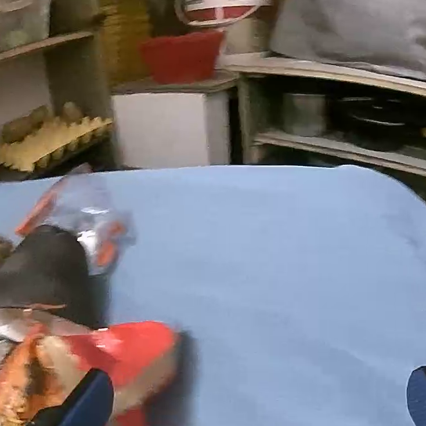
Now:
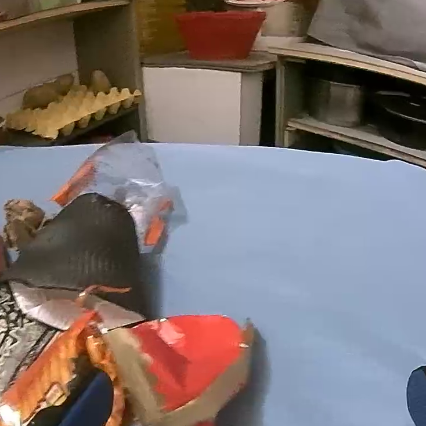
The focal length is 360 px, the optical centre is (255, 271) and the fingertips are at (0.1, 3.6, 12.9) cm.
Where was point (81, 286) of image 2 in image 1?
[29, 304]
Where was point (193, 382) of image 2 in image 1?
[116, 375]
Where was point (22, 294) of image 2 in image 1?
out of view
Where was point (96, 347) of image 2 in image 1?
[44, 354]
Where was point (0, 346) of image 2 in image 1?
out of view
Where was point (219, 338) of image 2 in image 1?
[150, 340]
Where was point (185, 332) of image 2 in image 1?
[120, 338]
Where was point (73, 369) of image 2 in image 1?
[29, 375]
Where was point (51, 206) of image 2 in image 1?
[16, 238]
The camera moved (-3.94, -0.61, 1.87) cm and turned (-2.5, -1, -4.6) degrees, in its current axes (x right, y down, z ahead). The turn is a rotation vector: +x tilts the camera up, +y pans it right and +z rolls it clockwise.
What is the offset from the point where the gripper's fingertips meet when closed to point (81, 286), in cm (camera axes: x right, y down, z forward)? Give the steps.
In image 1: (29, 304)
Lens distortion: too large to triangulate
Estimated depth ≈ 16.8 cm
Right of the camera ≈ -8.9 cm
Down from the camera ≈ 0.7 cm
From the fingertips = (right, down, depth) − fingertips = (-8.9, 0.7, 16.8) − (0.1, 3.6, 12.9) = (-9.0, -2.9, 3.9) cm
Between the fingers? no
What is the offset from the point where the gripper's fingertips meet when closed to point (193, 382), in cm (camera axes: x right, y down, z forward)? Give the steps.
In image 1: (116, 375)
Lens distortion: too large to triangulate
Estimated depth ≈ 12.9 cm
Right of the camera = (x − centre x) × depth ÷ focal length = (193 − 255) × 12.9 ÷ 360 = -2.2 cm
Down from the camera = (y − centre y) × depth ÷ focal length = (382 − 271) × 12.9 ÷ 360 = 4.0 cm
From the fingertips = (right, down, depth) − fingertips = (-2.2, 4.0, 12.9) − (0.1, 3.6, 12.9) = (-2.3, 0.4, 0.0) cm
Between the fingers? maybe
